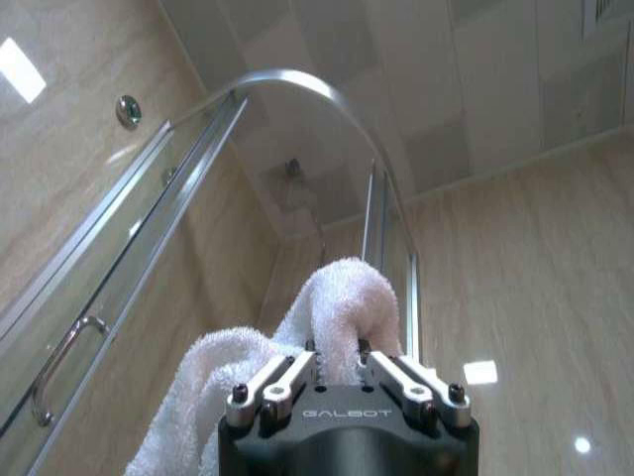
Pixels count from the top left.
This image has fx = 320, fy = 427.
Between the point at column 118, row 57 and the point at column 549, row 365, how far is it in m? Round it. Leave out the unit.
1.8
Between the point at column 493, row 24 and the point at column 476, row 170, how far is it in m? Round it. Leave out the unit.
0.5
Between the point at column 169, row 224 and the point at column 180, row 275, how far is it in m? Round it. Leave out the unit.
0.6
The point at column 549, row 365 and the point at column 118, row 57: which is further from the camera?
point at column 118, row 57
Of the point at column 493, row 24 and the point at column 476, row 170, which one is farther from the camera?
point at column 476, row 170
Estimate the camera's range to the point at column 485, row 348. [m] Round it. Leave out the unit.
1.2
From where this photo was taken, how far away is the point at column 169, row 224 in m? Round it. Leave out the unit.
0.8
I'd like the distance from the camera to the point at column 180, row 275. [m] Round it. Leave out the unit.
1.4
